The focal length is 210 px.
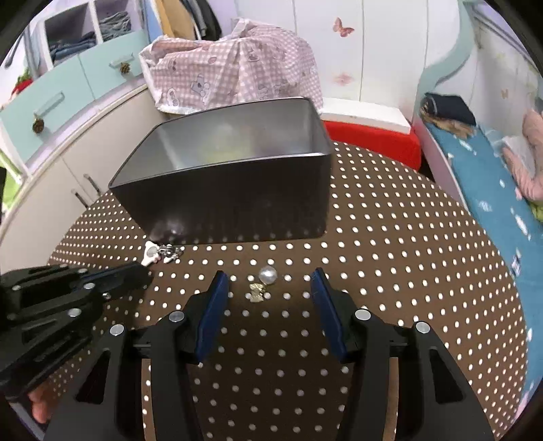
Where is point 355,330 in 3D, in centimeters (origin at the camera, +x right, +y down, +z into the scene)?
(3.4, 4.0, 6.9)

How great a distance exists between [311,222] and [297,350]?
8.0cm

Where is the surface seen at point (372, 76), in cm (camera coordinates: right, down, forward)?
(65.0, -92.8, 92.8)

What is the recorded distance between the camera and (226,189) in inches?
4.44

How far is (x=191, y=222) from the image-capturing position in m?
0.136

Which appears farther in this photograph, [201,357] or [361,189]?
[361,189]

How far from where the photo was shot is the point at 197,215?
130 mm

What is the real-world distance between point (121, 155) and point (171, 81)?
0.346 meters

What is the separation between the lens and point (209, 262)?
0.478ft

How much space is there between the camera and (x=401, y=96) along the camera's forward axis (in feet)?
3.105

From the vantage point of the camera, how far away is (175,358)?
53 mm

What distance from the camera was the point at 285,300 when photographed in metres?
0.122

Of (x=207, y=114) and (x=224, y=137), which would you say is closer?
(x=207, y=114)

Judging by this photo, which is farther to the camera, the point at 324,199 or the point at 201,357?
the point at 324,199

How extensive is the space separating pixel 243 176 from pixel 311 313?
8.7 centimetres

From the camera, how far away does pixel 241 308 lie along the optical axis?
0.401 ft

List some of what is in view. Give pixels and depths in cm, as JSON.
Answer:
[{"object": "pearl earring", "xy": [267, 274], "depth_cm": 12.6}]

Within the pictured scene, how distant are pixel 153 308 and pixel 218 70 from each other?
2.247 feet
